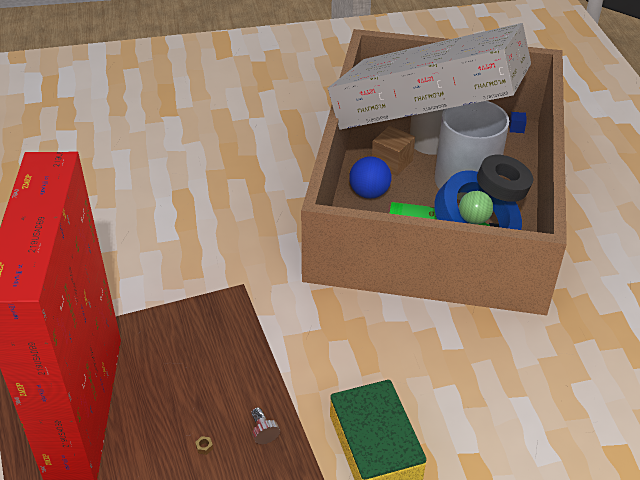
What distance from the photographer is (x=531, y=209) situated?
1.223 metres

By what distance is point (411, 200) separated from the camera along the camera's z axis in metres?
1.234

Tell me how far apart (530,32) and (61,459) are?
106.7 centimetres

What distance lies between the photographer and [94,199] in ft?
4.053

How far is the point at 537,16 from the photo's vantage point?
1587 millimetres

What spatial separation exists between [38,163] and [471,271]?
0.502 meters

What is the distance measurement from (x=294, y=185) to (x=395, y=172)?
142 millimetres

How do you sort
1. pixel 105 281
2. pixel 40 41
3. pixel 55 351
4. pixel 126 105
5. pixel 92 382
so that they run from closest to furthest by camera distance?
pixel 55 351 → pixel 92 382 → pixel 105 281 → pixel 126 105 → pixel 40 41

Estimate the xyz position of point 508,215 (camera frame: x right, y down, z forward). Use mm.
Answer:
(233, -30, 1124)

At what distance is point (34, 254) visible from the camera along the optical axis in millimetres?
761

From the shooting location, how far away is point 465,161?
1.189 metres

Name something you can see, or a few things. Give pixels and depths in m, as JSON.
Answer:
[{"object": "bolt", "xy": [264, 428], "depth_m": 0.938}, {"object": "sponge", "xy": [376, 433], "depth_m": 0.924}]

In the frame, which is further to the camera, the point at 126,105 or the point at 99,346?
the point at 126,105

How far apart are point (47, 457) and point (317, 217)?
390 mm

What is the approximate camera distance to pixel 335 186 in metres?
1.236

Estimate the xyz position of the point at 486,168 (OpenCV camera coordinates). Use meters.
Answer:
(0.204, -0.088, 1.114)

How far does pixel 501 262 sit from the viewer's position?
1045 millimetres

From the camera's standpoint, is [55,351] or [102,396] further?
[102,396]
